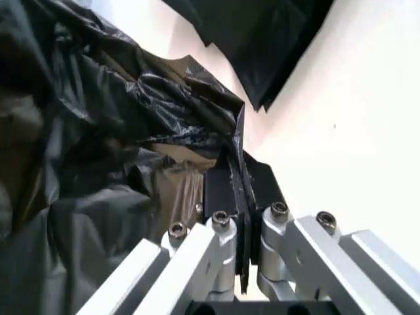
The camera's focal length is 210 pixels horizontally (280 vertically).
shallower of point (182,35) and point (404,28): point (404,28)
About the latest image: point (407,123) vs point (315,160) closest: point (407,123)
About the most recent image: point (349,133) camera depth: 348 millimeters
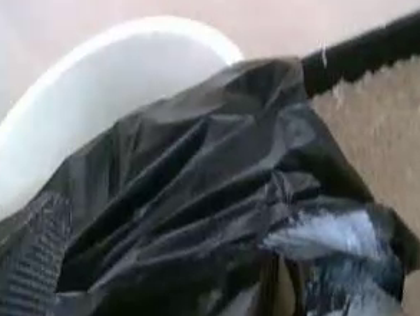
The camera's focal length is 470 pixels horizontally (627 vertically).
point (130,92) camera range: 434 millimeters
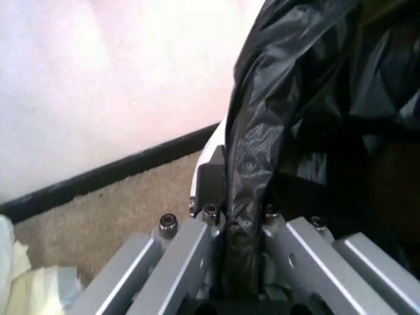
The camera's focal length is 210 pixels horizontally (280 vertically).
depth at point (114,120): 448 millimeters
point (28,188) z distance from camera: 457 millimeters
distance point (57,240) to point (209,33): 464 millimeters
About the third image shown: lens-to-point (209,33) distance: 421 millimeters
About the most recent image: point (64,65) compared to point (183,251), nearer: point (183,251)
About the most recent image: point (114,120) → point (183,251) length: 428 millimeters
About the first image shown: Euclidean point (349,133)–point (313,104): 66 millimeters
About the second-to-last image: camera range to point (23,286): 94 millimeters
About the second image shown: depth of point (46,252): 106 millimeters
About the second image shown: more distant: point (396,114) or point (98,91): point (396,114)
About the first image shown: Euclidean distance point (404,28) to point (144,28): 494 millimeters
